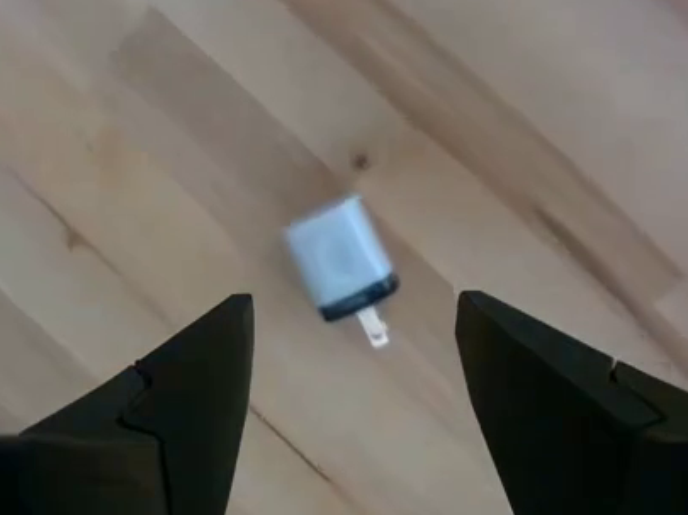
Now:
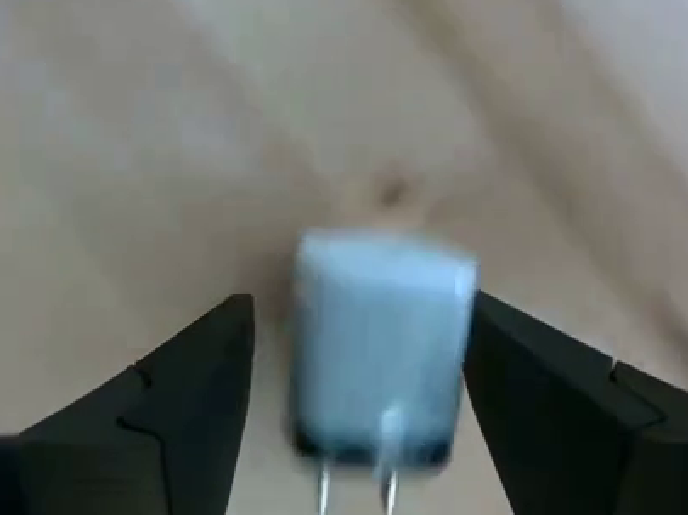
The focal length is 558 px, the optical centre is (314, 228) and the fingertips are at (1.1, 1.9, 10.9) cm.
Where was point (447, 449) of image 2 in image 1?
[397, 281]
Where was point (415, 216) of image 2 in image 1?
[376, 172]
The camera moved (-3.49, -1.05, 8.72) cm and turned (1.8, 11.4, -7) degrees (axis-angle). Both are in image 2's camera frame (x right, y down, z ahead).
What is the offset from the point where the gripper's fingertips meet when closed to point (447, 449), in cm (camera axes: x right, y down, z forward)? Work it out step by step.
In image 1: (397, 281)
Lens distortion: small
Without the rotation = (397, 281) rotated by (-1.8, -11.4, 7) degrees = (278, 301)
Shift in x = 278 - 447 = -169 px
Pixels from centre = 278 - 314 = -36 px
Depth = (focal length * move right - pixels from centre * move ahead) / shift = (558 * (-3.49) - (-36) * 8.72) / (-169) = (-1947.42 - (-313.92)) / (-169) = -1633.5 / (-169) = 9.7 cm
Right of the camera = (x - centre x) * depth / focal length = (447 - 314) * 9.7 / 558 = 2.3 cm
Down from the camera = (y - centre y) * depth / focal length = (449 - 228) * 9.7 / 558 = 3.8 cm
From the fingertips = (right, down, depth) - fingertips = (2.3, 3.8, 9.7) - (1.1, 1.9, 10.9) = (1.2, 1.9, -1.2) cm
Between the fingers? maybe
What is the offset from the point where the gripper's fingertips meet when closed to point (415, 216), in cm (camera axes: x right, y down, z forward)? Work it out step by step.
In image 1: (376, 172)
Lens distortion: small
Without the rotation = (376, 172) rotated by (-1.8, -11.4, 7) degrees = (270, 191)
Shift in x = 270 - 415 = -145 px
Pixels from centre = 270 - 314 = -44 px
Depth = (focal length * move right - pixels from centre * move ahead) / shift = (558 * (-3.49) - (-44) * 8.72) / (-145) = (-1947.42 - (-383.68)) / (-145) = -1563.74 / (-145) = 10.8 cm
Right of the camera = (x - centre x) * depth / focal length = (415 - 314) * 10.8 / 558 = 2.0 cm
Down from the camera = (y - centre y) * depth / focal length = (216 - 228) * 10.8 / 558 = -0.2 cm
From the fingertips = (right, down, depth) - fingertips = (2.0, -0.2, 10.8) - (1.1, 1.9, 10.9) = (0.9, -2.1, -0.1) cm
Between the fingers? no
